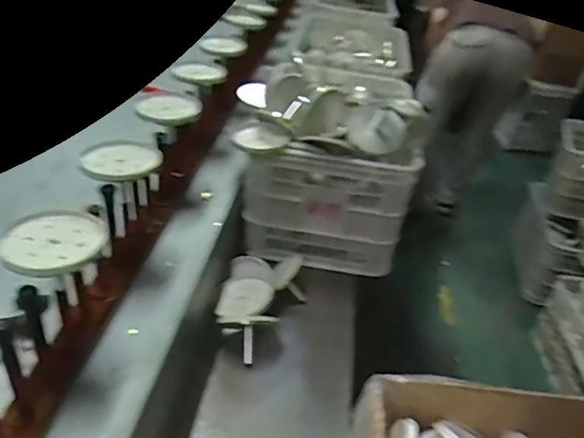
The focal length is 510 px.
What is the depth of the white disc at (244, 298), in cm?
94.4
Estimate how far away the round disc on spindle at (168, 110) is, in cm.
89.7
